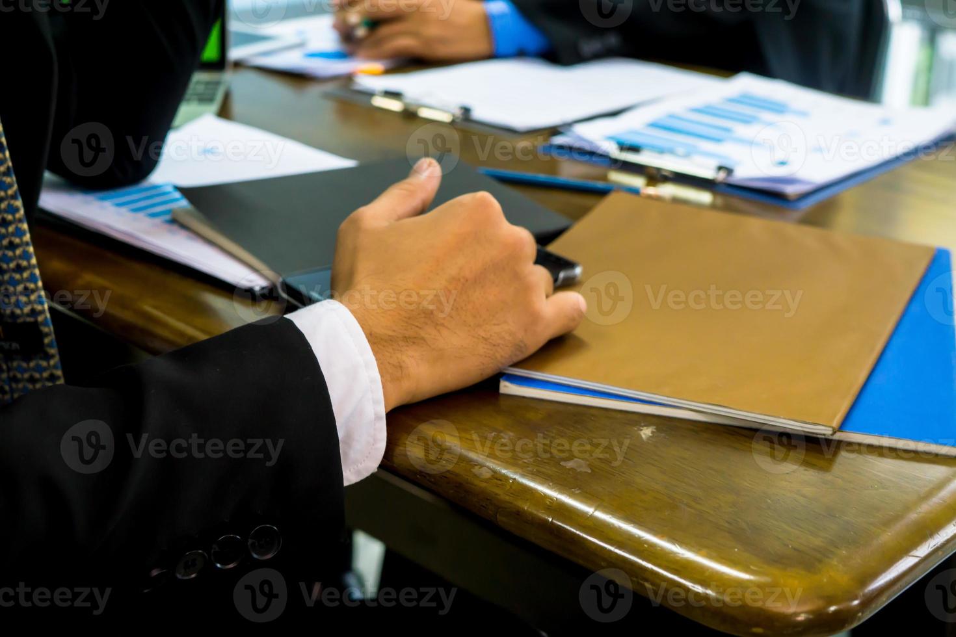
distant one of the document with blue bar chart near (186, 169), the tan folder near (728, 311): The document with blue bar chart
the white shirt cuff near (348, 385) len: 9 centimetres
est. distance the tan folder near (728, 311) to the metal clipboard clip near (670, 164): 27 centimetres
